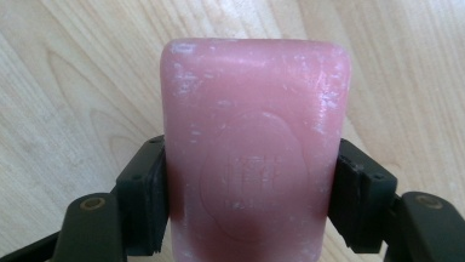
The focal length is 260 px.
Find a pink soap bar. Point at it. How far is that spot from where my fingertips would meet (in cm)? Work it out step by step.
Where the fingertips would meet: at (250, 160), depth: about 11.2 cm
Pink soap bar: at (256, 91), depth: about 5.9 cm
Ahead = object depth - fingertip depth = 5.9 - 11.2 = -5.3 cm
Right of the fingertips: about -0.3 cm
Down from the fingertips: about -1.9 cm
Total distance = sqrt(ahead^2 + right^2 + down^2) = sqrt((-5.3)^2 + (-0.3)^2 + (-1.9)^2) = 5.6 cm
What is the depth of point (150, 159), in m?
0.072
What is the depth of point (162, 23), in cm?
12.1
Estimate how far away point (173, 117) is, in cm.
6.2
